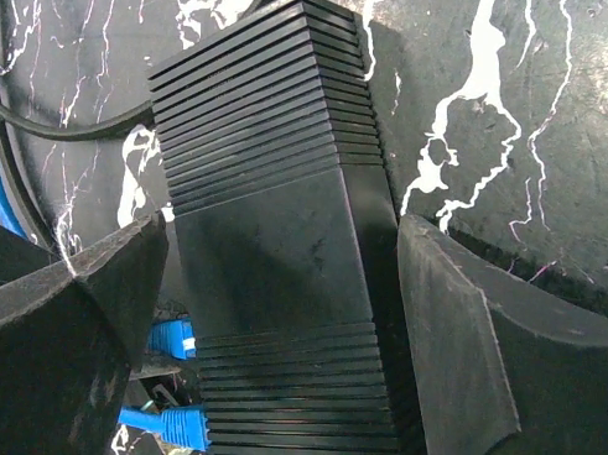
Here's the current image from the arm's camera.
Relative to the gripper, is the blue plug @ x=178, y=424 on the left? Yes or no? yes
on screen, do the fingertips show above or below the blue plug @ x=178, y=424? above
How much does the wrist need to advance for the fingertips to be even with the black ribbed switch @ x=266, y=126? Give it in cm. 2.4cm
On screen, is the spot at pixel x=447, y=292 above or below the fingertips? below
